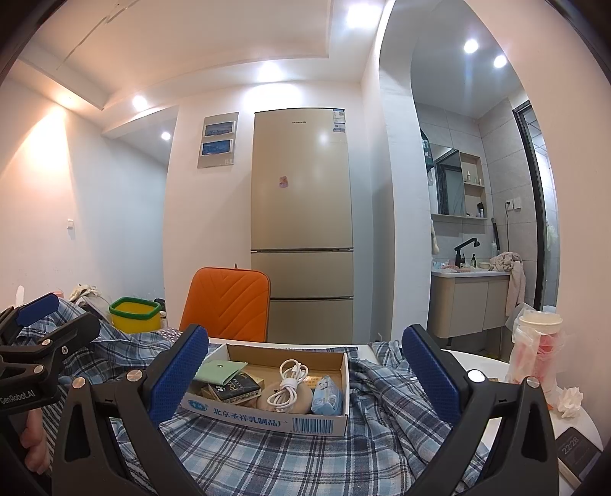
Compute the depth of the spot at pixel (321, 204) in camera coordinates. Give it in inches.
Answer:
45.9 inches
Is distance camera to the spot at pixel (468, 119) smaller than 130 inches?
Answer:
yes
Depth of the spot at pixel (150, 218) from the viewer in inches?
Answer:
112.1 inches
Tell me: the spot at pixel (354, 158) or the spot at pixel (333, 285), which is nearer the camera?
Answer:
the spot at pixel (333, 285)
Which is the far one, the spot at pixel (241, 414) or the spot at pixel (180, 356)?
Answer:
the spot at pixel (241, 414)
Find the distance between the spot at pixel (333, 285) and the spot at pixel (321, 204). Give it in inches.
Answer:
16.4 inches
